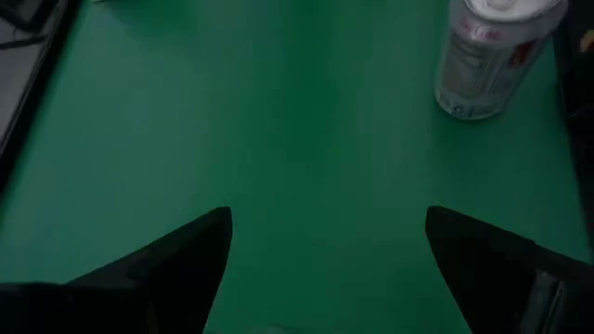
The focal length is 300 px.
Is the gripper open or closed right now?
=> The gripper is open.
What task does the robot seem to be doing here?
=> Probably reaching to pick up the can.
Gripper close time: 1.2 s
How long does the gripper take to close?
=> The gripper takes 1.2 s to close.
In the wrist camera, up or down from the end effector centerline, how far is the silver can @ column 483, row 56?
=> Go 59 mm up.
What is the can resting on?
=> The can is on the green surface.
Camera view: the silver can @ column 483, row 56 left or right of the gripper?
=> Right, that's it.
